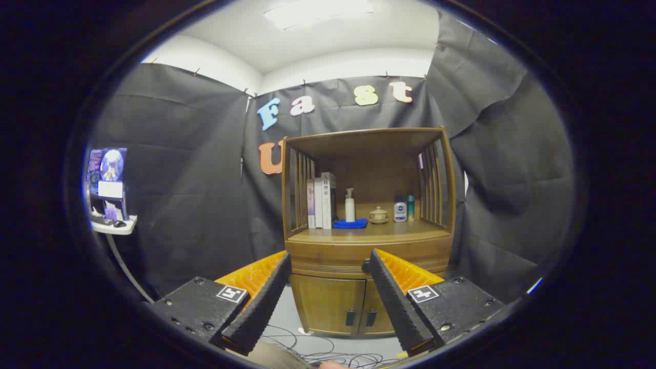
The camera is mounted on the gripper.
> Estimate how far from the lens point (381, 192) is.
0.950 metres
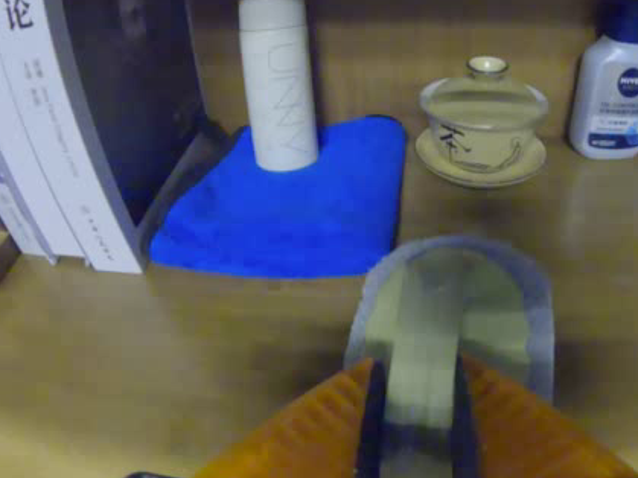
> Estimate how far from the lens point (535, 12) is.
0.257 metres
